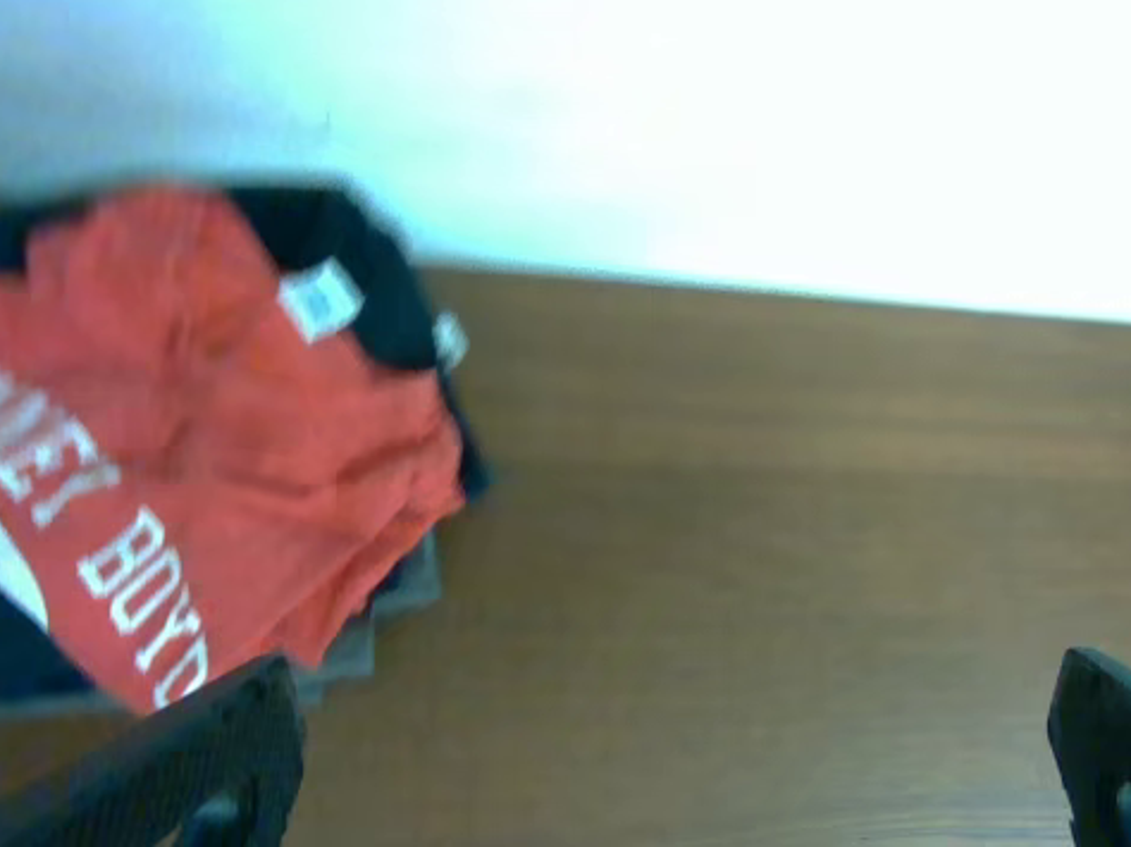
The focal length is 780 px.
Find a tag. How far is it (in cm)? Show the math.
Pixel: (316, 294)
Edges: (291, 316), (351, 280)
Span in the image = sqrt((351 - 291)**2 + (316 - 280)**2) = 70 px
Physical span ~ 4.1 cm
Depth = focal length * physical span / span in the image = 780 * 4.1 / 70 = 45.7 cm
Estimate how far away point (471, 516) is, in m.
0.510
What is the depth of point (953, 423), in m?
0.614
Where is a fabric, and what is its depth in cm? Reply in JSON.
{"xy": [184, 485], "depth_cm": 39.9}
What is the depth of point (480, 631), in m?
0.485
